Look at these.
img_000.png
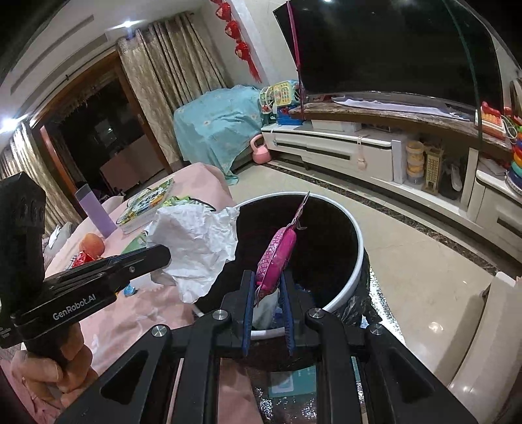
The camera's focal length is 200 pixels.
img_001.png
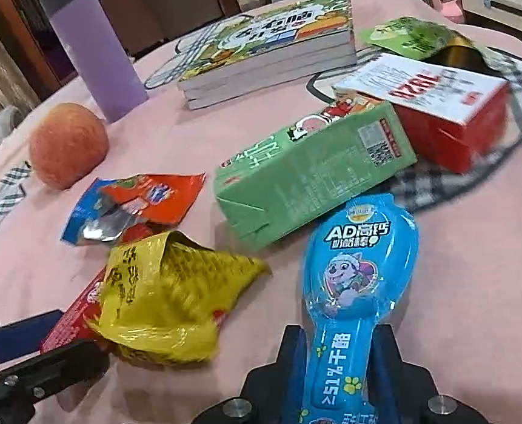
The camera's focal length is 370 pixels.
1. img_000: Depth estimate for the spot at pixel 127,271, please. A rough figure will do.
12 cm.
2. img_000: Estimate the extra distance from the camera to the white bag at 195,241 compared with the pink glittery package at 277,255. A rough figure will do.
5 cm.
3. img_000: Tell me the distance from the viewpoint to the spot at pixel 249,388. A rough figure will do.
17 cm.
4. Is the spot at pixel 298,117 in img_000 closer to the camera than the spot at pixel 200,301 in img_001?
Nope.
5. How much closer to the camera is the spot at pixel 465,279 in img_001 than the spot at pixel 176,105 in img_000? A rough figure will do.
186 cm.
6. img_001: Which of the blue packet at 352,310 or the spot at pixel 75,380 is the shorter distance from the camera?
The blue packet at 352,310.
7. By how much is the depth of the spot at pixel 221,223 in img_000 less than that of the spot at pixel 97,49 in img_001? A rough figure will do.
19 cm.
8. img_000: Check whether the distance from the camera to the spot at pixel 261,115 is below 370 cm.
Yep.
